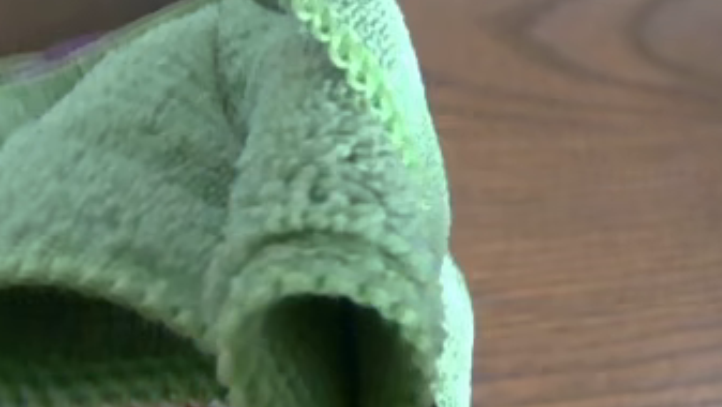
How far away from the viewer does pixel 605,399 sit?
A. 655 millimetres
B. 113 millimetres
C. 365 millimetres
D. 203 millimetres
C
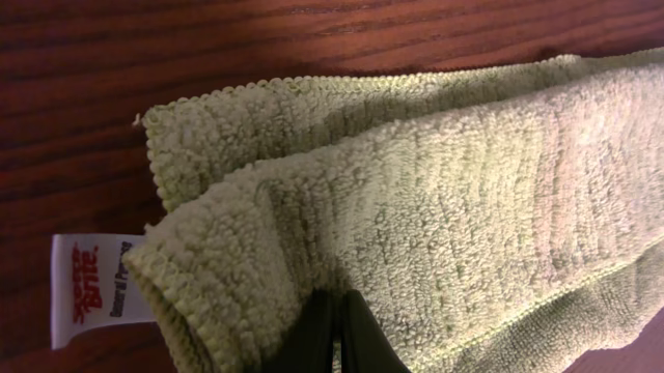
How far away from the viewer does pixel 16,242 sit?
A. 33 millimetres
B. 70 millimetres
B
